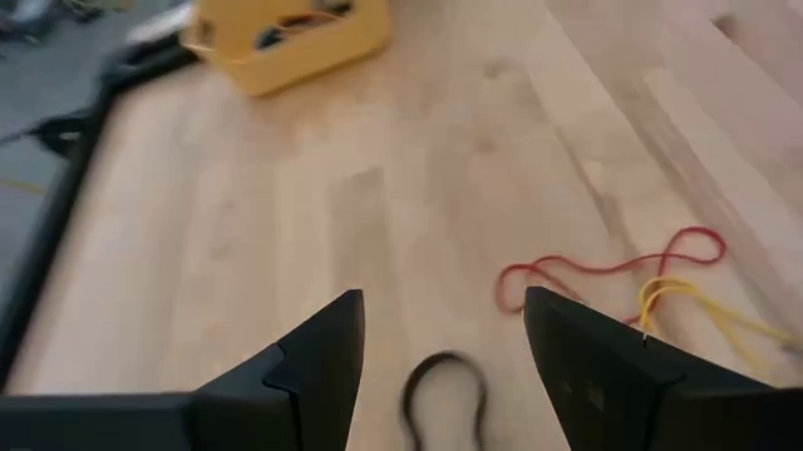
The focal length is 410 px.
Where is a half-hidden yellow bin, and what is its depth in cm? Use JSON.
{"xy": [230, 24], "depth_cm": 46.5}
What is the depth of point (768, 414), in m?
0.042
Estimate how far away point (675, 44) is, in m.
0.314
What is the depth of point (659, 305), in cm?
22.4
